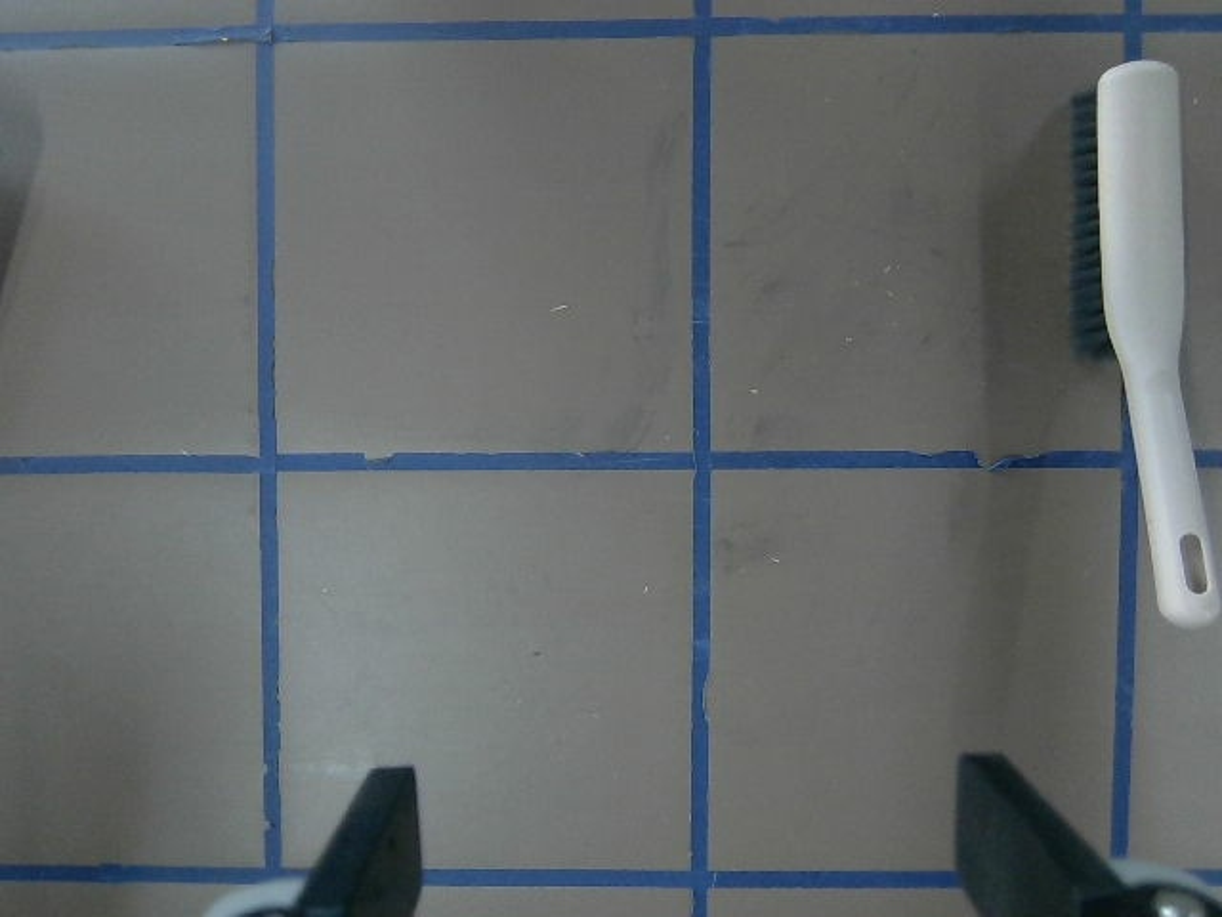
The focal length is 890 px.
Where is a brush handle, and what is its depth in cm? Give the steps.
Pixel: (1138, 94)
Endpoints: (1130, 64), (1176, 624)
Size in the image = sqrt((1176 - 1130)^2 + (624 - 64)^2) = 562 px
Actual size: about 27.2 cm
Distance = focal length * actual size / size in the image = 890 * 27.2 / 562 = 43.1 cm
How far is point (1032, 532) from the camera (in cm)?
49.5
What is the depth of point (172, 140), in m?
0.49
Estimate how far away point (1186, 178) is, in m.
0.48
